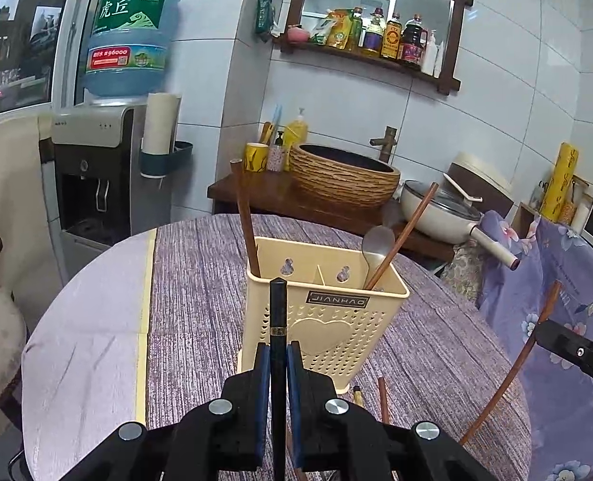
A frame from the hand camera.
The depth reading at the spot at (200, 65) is 0.76m.
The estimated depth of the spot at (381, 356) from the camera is 0.37m.
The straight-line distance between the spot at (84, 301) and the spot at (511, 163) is 1.54m.
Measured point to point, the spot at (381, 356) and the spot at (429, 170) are 1.02m apart.
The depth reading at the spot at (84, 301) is 0.33m.
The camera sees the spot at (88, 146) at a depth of 0.61m.
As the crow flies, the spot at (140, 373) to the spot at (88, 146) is 0.67m.
